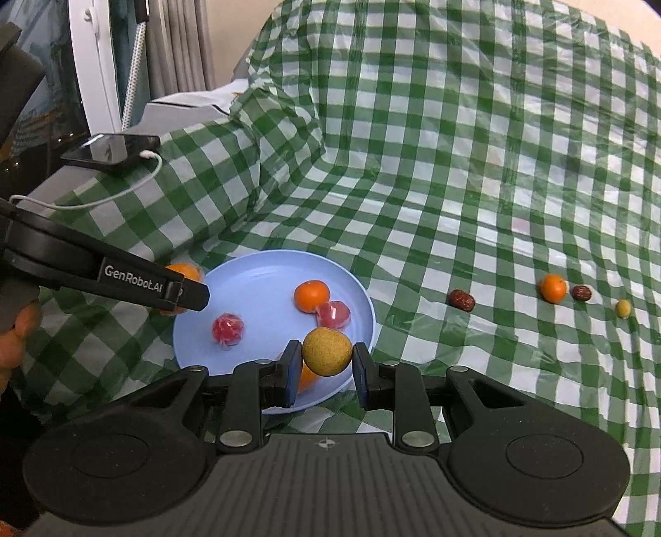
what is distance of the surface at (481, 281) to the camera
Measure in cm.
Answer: 35.6 cm.
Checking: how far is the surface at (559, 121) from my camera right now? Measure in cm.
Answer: 37.4 cm.
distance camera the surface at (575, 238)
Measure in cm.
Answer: 39.2 cm.
